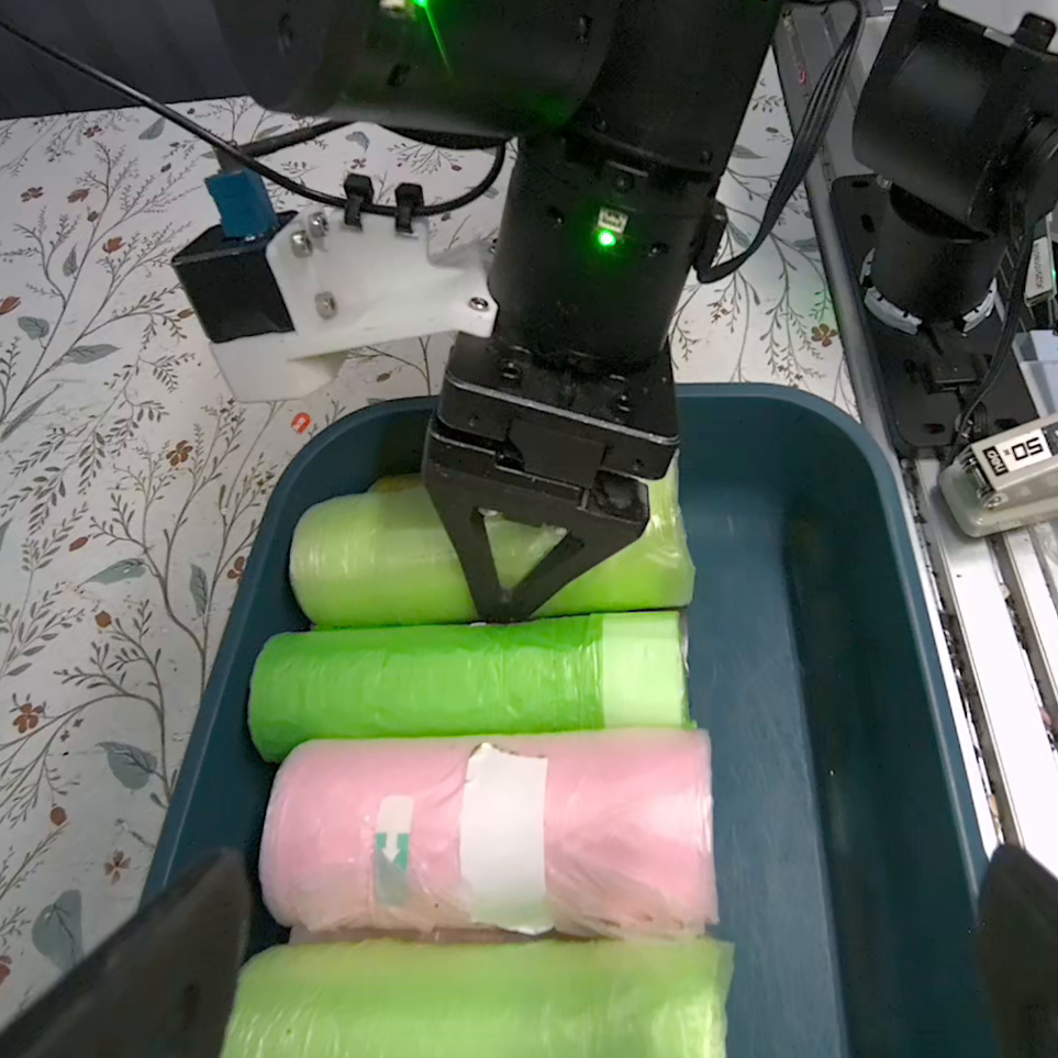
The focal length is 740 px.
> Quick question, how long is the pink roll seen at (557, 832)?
0.129 m
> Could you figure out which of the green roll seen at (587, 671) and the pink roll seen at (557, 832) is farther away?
the green roll
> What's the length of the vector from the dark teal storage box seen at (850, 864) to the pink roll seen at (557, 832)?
0.126 m
